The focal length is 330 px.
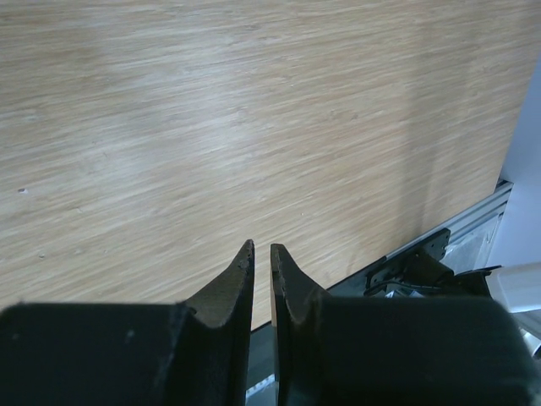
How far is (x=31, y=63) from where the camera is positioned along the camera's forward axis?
0.202 metres

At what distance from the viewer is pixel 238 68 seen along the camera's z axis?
27.2 cm

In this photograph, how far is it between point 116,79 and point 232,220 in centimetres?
16.4

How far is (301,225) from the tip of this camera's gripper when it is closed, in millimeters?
248

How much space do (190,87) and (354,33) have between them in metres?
0.171

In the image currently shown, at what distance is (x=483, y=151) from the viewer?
558 millimetres

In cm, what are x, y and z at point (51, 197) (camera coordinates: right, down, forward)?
(-16.0, -0.5, 23.9)

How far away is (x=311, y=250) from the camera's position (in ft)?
1.392

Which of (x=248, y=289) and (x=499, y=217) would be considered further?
(x=499, y=217)

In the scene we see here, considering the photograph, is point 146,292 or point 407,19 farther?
point 407,19

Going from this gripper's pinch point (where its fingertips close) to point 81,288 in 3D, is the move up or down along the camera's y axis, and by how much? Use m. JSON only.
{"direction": "down", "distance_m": 0.054}

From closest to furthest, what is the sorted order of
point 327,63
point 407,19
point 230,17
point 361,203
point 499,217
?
point 230,17 < point 327,63 < point 407,19 < point 361,203 < point 499,217

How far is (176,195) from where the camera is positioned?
0.292 m

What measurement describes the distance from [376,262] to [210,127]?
0.360 metres

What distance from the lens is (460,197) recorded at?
583 mm

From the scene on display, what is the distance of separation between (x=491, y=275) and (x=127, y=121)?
0.477m

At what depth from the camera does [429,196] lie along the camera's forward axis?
525 mm

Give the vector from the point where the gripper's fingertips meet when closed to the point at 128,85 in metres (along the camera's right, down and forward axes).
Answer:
(-0.098, -0.104, 0.086)

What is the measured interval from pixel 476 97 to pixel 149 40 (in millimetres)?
456

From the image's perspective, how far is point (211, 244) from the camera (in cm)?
33.6

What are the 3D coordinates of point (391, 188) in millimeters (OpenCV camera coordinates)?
(167, -23, 460)

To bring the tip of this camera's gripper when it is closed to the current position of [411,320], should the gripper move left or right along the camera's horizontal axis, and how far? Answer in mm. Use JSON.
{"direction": "right", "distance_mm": 17}

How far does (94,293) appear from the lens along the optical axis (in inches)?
11.40

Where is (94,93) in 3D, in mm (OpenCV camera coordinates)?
(-122, -77, 226)

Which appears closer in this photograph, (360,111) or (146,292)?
(146,292)

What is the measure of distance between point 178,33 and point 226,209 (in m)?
0.158

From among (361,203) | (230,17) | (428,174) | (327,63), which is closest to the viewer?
(230,17)
